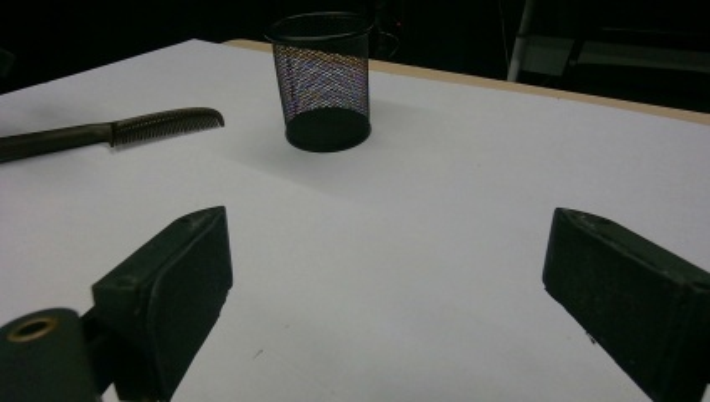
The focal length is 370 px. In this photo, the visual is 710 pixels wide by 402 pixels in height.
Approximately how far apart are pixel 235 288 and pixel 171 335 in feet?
0.51

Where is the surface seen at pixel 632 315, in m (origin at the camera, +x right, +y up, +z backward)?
(0.054, -0.022, -0.070)

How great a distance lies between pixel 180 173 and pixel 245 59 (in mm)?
301

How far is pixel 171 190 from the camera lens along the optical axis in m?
0.29

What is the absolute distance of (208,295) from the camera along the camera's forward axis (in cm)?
7.9

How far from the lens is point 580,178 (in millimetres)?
283

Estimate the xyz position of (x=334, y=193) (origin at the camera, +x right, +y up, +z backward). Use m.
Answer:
(-0.015, 0.005, -0.279)

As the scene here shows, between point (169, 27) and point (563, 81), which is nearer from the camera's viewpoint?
point (563, 81)

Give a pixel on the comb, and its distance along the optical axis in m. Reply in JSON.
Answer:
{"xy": [126, 131], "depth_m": 0.355}

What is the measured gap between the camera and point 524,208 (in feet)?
0.84

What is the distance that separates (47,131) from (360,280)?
34.2 centimetres

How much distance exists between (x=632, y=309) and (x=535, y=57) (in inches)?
68.82

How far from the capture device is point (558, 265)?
0.296 ft

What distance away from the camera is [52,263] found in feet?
0.76

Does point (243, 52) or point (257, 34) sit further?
point (257, 34)

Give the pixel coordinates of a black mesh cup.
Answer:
(324, 79)

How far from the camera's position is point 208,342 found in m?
0.18

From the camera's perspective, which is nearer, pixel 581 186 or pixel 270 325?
pixel 270 325

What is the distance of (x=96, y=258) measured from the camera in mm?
233
